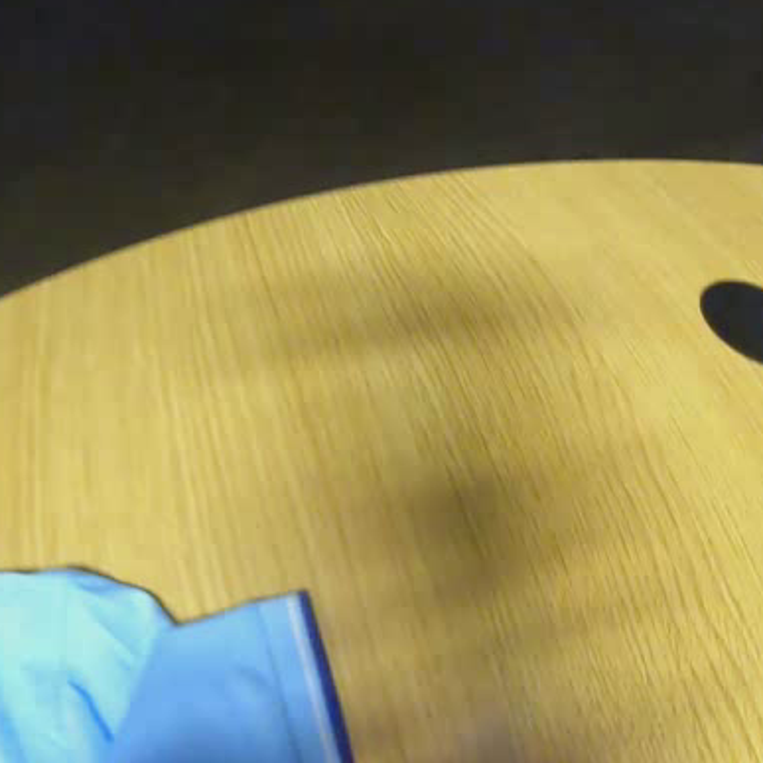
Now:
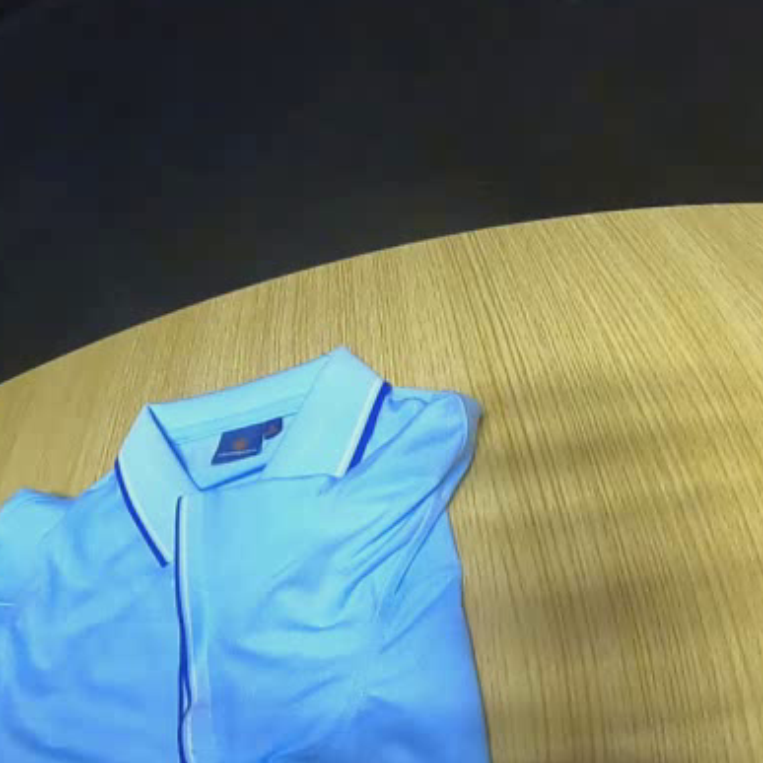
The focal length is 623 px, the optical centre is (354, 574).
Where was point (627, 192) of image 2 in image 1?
[255, 151]
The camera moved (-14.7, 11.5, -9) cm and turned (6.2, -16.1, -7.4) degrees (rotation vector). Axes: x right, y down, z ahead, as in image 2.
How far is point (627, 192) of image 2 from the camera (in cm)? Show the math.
In image 1: (255, 151)
Lens distortion: too large to triangulate
Depth ≈ 33.2 cm
